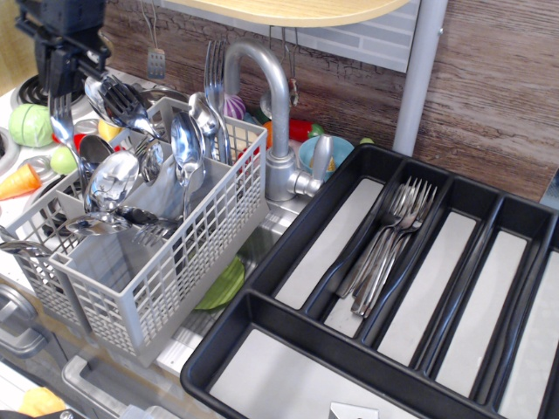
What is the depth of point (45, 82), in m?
0.481
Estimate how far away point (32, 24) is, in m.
0.469
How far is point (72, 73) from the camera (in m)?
0.477
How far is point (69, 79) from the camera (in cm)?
47.7
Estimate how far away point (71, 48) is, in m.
0.451
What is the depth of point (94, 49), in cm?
43.7
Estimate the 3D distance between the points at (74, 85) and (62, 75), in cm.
2.8
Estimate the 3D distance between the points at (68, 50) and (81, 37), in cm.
1.7
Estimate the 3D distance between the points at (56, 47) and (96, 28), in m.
0.039
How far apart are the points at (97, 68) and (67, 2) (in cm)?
5.5
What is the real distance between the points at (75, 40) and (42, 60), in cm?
4.8
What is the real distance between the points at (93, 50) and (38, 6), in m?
0.075
